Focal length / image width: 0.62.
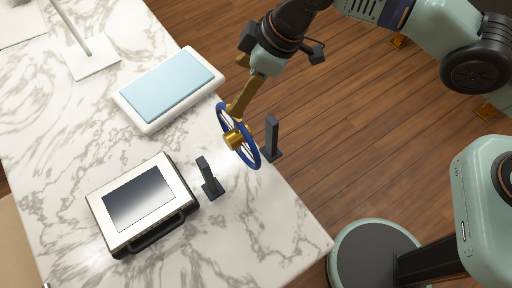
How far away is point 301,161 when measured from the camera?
179.6 cm

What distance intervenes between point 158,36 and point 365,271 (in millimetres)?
1270

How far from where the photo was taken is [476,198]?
0.512 meters

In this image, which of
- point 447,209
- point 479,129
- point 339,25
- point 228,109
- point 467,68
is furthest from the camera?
point 339,25

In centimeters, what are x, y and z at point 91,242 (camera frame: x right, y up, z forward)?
(-45.4, -27.2, 88.4)

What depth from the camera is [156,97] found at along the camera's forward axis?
3.466ft

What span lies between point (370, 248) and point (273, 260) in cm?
70.2

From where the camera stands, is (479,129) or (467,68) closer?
(467,68)

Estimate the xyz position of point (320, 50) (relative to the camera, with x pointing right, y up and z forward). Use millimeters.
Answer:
(100, 145, 496)

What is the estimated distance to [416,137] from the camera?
1.849m

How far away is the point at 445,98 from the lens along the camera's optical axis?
77.65 inches

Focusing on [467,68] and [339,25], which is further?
[339,25]

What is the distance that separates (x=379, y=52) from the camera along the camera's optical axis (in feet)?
7.093

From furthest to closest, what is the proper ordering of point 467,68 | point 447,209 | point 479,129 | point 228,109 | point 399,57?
point 399,57 → point 479,129 → point 447,209 → point 228,109 → point 467,68

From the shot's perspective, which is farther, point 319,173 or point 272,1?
point 272,1

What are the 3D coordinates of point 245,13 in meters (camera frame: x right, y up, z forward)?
(-0.078, 0.969, 2.375)

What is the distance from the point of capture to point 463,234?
52.1 centimetres

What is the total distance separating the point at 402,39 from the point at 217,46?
124.0 centimetres

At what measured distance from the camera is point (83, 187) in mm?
961

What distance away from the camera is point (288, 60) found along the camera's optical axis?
84.59 inches

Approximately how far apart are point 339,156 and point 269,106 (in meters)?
0.521

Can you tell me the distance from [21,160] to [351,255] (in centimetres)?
127.2

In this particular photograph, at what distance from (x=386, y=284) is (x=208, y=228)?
85.3cm
